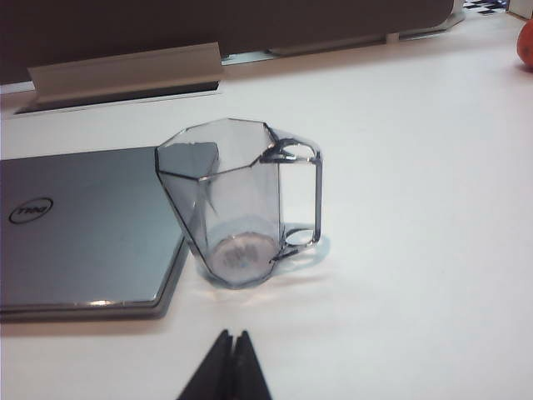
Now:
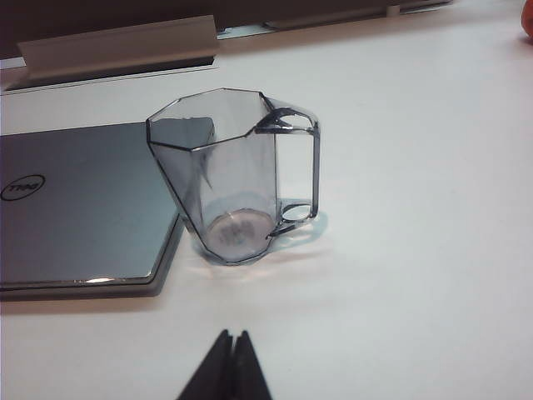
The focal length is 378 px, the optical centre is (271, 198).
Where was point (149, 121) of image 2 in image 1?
[157, 150]
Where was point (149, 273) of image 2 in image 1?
[155, 296]
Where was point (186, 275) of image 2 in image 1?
[190, 298]
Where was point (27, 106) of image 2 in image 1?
[36, 129]
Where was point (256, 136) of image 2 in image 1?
[260, 165]
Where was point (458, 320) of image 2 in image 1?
[459, 345]
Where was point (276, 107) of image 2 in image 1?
[279, 137]
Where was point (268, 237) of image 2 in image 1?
[271, 261]
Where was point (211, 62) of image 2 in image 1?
[215, 88]
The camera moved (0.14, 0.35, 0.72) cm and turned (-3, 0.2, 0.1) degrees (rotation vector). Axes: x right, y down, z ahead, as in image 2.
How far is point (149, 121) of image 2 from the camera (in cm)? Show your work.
Match in image 1: (157, 150)
Lens distortion: small
With the camera's turn undone = (157, 150) rotated by (3, -0.2, -0.1) degrees = (155, 130)
Disparity in y = 130 - 121 = 9 px, too small to triangulate
Depth by eye ≈ 23.8 cm
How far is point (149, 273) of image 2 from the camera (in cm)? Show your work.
Match in image 1: (155, 296)
Lens distortion: small
With the camera's turn undone = (155, 296) rotated by (3, -0.2, -0.1) degrees = (155, 275)
Disparity in x = 155 - 149 = 6 px, too small to triangulate
Depth by eye ≈ 25.1 cm
